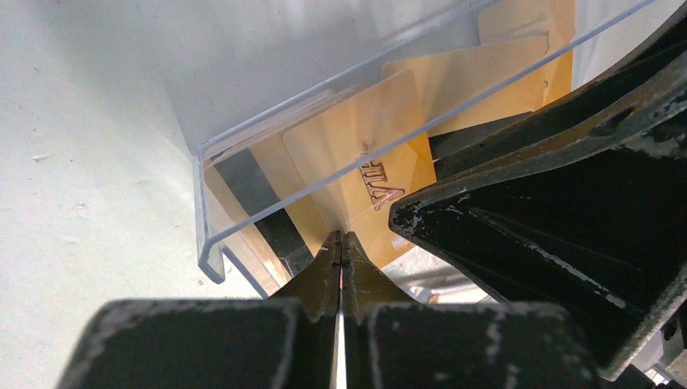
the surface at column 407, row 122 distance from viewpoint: 14cm
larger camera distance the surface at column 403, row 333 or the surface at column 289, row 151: the surface at column 289, row 151
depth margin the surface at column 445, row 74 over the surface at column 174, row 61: 4cm
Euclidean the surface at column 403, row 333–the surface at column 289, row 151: 11cm
